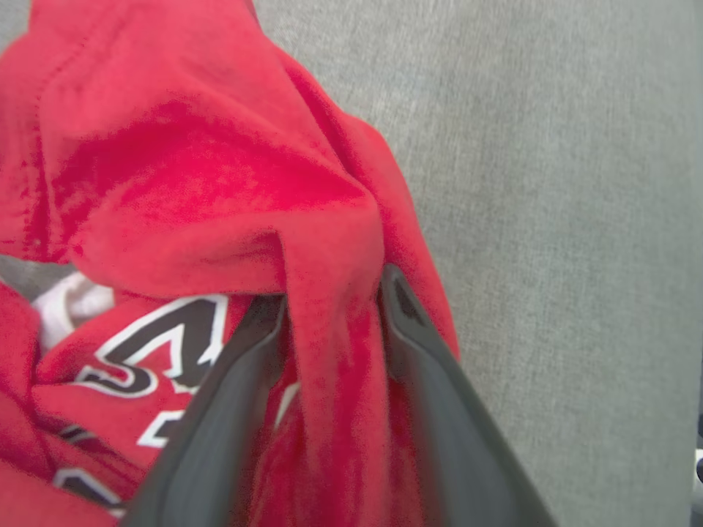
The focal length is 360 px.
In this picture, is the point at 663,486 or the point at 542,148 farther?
the point at 542,148

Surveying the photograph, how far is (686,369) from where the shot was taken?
158 mm

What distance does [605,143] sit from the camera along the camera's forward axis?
182 millimetres

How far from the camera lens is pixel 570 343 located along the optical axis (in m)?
0.15

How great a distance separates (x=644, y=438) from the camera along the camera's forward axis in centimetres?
14.8

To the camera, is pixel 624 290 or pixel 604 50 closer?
pixel 624 290

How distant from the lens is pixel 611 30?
0.20 meters

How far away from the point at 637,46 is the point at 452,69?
10.8cm

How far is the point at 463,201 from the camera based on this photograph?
6.40 inches

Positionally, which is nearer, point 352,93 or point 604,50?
point 352,93

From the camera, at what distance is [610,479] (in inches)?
5.57

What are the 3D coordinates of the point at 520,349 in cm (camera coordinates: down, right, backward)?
(3.4, 6.7, -14.9)

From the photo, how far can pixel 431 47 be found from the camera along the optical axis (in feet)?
0.60

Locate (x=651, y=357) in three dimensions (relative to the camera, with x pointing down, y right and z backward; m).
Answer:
(0.039, 0.125, -0.157)

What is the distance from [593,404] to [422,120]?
141 millimetres

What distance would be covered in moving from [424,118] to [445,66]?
3.4 cm

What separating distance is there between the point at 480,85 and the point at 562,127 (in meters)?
0.04

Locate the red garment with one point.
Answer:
(182, 169)
